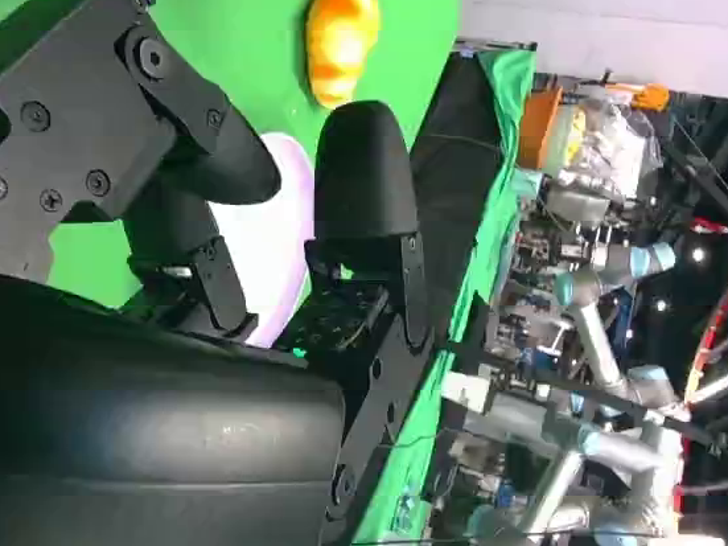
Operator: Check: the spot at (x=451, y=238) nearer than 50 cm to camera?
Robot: No.
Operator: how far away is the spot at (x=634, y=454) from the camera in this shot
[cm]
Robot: ~110.3 cm.
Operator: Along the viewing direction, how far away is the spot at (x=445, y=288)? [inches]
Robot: ~38.2 in.
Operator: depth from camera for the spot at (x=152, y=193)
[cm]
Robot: ~12.2 cm.
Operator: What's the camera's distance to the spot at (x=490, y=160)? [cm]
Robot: ~102.6 cm.
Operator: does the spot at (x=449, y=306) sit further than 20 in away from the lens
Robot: Yes.
